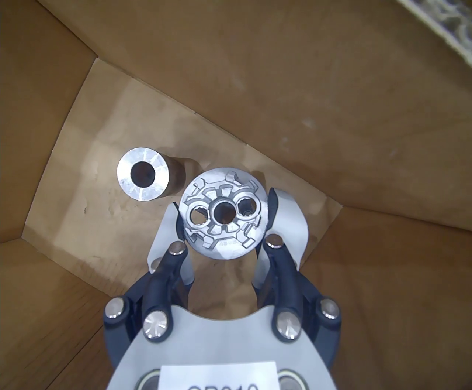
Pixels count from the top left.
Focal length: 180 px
**Right or left: which way would the upright tube need to move to be horizontally centred in the frame?**
right

**Would the slotted disc turn out too wide for fingers spreading to 2 cm? True or false?**
true

